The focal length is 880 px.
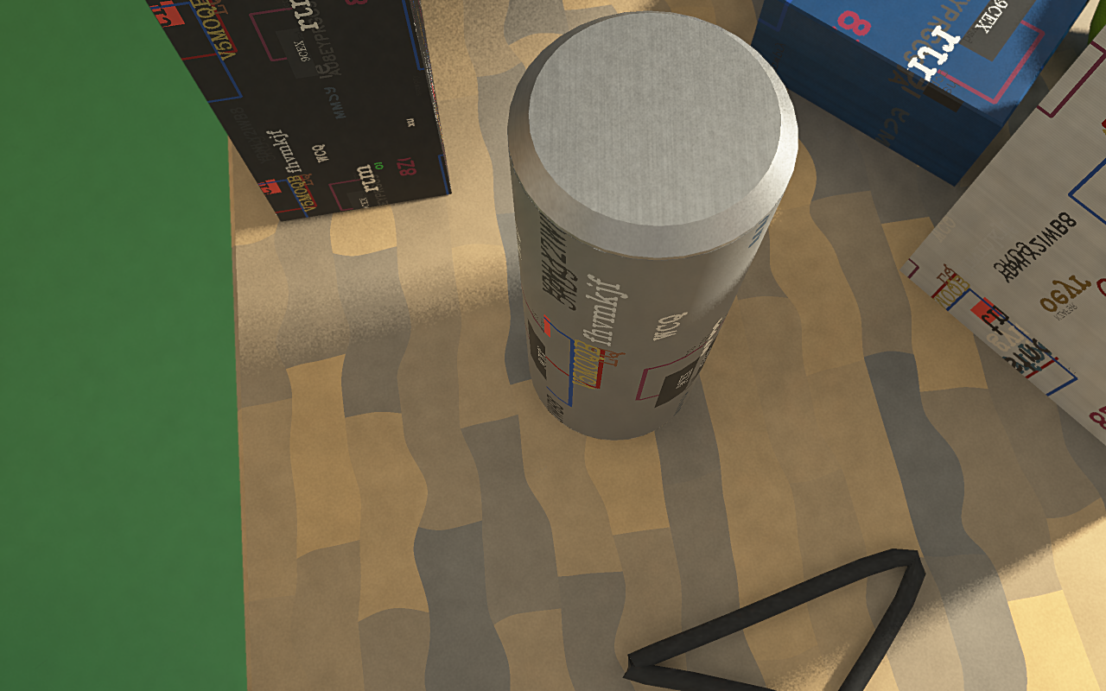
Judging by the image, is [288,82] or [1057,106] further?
[288,82]

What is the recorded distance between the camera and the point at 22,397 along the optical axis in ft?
4.10

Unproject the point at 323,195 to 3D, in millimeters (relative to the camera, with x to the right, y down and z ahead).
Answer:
(-76, -49, 290)

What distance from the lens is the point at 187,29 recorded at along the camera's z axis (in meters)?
0.21

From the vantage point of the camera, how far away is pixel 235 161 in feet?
1.02

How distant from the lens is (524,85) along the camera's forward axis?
0.532 feet

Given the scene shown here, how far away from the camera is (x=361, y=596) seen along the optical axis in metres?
0.26

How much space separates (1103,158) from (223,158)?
1372mm

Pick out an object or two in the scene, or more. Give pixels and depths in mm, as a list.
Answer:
- can [639,208]: 150 mm

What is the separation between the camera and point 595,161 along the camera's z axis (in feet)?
0.50

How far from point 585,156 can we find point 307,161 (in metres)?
0.14

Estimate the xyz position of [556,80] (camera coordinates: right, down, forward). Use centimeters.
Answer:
(0.1, -4.8, 16.0)

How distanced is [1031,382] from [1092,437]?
2.4 centimetres

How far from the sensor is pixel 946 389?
10.97 inches

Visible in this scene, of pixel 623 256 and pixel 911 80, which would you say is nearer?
pixel 623 256

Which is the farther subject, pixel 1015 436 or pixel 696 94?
pixel 1015 436

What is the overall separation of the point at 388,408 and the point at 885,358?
0.523 feet

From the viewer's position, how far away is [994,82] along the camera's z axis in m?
0.28
